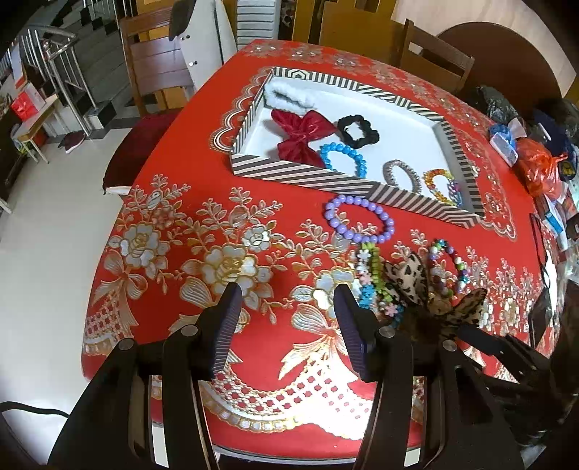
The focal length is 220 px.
What is the direct line distance between pixel x=396, y=386 and pixel x=353, y=123?
Options: 33.2 centimetres | 16.6 centimetres | 8.3 centimetres
=> 33.2 centimetres
Between pixel x=353, y=123 and pixel x=409, y=332, which is nearer the lens?
Options: pixel x=409, y=332 | pixel x=353, y=123
=> pixel x=409, y=332
Measured from the camera, is pixel x=410, y=236 farther than pixel x=200, y=335?
Options: No | Yes
=> Yes
what is distance of pixel x=110, y=129 to the camera
Options: 128.6 centimetres | 435.1 centimetres | 236.5 centimetres
=> 128.6 centimetres
I'd like the distance from the camera to pixel x=396, y=386.
Options: 1.1 centimetres | 5.0 centimetres | 10.4 centimetres | 2.4 centimetres
=> 5.0 centimetres
